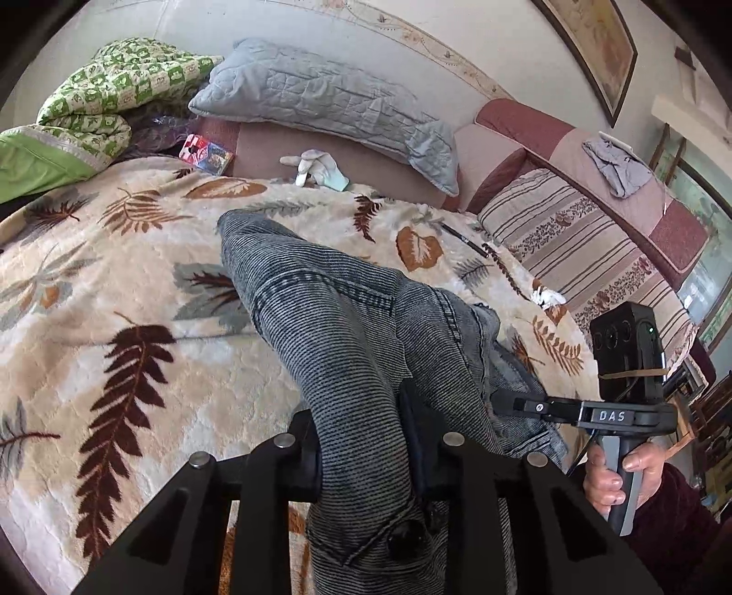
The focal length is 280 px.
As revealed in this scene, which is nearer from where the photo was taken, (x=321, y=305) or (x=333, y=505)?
(x=333, y=505)

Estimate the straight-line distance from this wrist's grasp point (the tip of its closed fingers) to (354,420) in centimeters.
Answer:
4.6

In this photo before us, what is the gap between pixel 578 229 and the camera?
59.4cm

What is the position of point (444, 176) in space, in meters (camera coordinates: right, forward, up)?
(0.209, 0.657, 0.364)

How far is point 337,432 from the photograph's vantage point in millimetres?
82

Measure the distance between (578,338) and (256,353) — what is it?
2.079 ft

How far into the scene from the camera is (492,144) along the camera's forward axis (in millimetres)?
841

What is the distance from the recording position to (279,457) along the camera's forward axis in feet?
0.23

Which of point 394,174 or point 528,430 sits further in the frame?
point 394,174

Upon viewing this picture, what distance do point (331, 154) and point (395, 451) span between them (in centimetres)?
64.8

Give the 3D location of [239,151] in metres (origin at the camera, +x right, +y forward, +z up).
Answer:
(-0.268, 0.482, 0.350)

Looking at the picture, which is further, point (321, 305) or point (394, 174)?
point (394, 174)

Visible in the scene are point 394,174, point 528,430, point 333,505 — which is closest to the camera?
point 333,505

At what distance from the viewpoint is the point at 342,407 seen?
0.09 metres

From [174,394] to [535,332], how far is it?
1.766ft

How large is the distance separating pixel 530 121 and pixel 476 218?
0.49m

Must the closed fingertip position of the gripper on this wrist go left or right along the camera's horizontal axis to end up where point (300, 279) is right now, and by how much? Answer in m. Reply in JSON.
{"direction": "left", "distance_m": 0.026}

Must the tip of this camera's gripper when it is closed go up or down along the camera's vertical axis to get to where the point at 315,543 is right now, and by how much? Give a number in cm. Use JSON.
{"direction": "down", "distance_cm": 4.2}

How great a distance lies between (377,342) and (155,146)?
2.086 ft

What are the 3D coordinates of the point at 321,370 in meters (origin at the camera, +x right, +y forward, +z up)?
(-0.015, 0.092, -0.019)

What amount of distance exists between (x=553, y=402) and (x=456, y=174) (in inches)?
27.03

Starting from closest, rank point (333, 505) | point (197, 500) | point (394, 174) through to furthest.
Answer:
point (197, 500), point (333, 505), point (394, 174)

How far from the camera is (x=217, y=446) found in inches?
5.93

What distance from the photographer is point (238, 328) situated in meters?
0.23

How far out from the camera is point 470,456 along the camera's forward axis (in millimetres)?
74

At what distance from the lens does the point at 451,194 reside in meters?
0.70

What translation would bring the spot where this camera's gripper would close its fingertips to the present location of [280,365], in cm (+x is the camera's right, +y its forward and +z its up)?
(-6.9, 8.9, -0.6)
